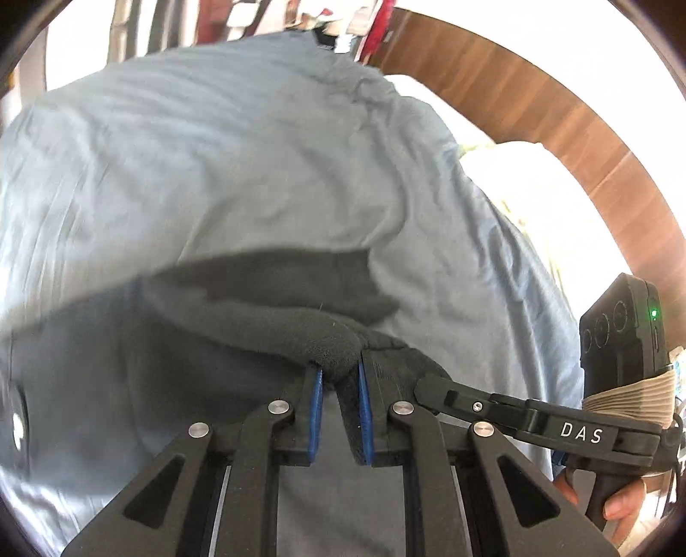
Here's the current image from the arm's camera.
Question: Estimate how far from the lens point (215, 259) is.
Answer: 25 cm.

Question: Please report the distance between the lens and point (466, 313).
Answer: 34 cm.

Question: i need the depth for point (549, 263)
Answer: 41 cm.

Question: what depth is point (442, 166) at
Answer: 49 cm.

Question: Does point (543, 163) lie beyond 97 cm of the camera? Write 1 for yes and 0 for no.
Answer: 0

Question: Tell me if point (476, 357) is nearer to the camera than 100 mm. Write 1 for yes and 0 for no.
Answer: 0

